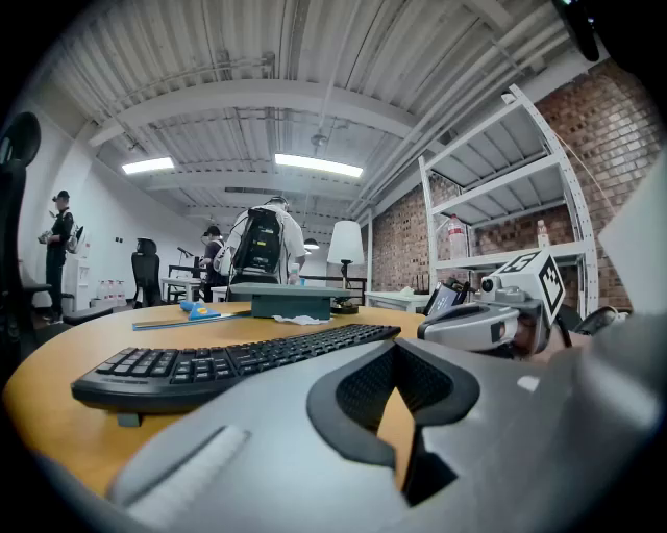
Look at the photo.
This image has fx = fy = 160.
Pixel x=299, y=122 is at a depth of 150 cm.
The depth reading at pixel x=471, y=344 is 11 cm.
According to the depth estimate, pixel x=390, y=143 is 183 cm from the camera.
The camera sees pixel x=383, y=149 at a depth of 197 cm.
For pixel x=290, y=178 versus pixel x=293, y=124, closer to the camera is pixel x=293, y=124.
